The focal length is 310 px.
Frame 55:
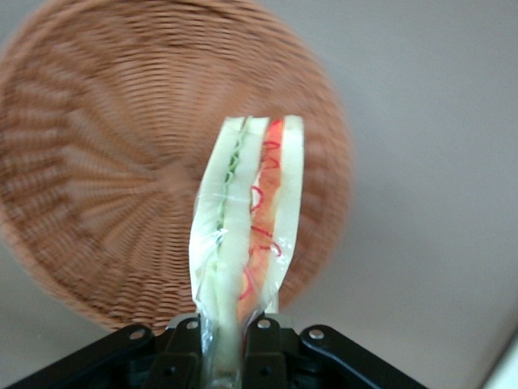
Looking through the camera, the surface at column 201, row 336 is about 4 in away.
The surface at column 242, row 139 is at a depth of 6 in.
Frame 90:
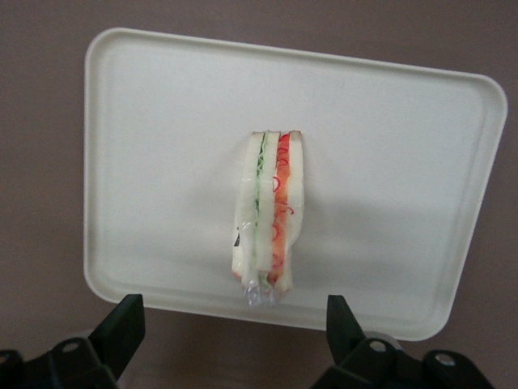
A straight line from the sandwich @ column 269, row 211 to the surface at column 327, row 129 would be 4 in long.
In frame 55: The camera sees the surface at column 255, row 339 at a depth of 4 in.
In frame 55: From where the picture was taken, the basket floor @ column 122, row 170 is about 11 in away.
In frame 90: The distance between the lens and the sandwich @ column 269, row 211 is 9 in.
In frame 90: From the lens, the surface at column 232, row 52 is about 11 in away.
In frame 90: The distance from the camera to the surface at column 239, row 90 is 11 in.
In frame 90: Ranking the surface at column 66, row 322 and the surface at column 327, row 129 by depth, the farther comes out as the surface at column 66, row 322.
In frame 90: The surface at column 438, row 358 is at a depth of 4 in.
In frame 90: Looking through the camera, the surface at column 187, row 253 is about 13 in away.
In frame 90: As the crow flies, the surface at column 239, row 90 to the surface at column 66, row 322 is 12 in.
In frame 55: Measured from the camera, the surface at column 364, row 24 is 10 in away.
